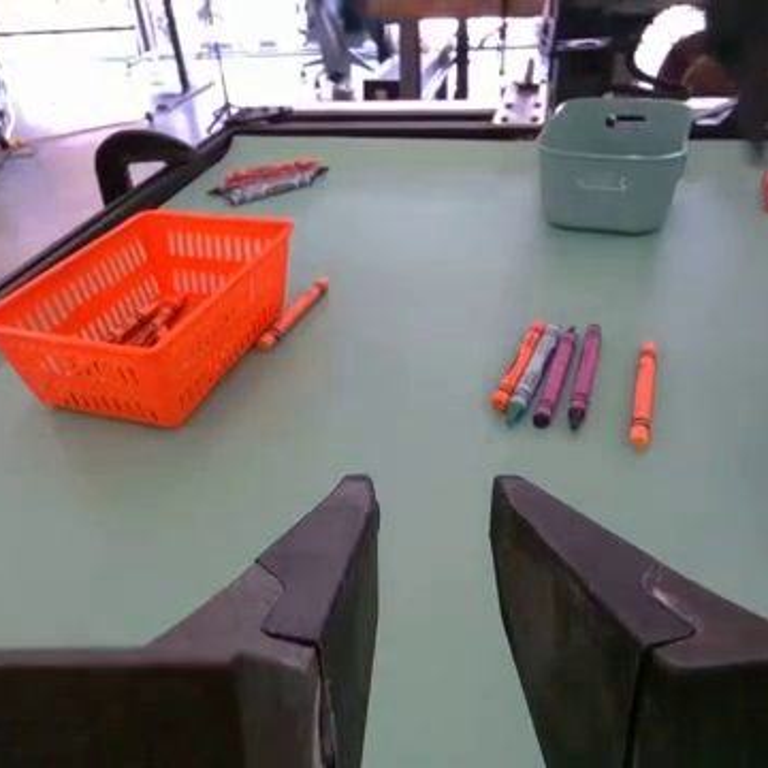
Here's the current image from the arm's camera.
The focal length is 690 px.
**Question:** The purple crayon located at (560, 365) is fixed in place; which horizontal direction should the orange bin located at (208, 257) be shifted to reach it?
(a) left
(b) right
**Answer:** (b)

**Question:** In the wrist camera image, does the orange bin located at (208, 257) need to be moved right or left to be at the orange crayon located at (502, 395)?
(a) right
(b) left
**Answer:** (a)

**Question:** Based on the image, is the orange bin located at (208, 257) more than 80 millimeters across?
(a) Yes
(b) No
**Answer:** (a)

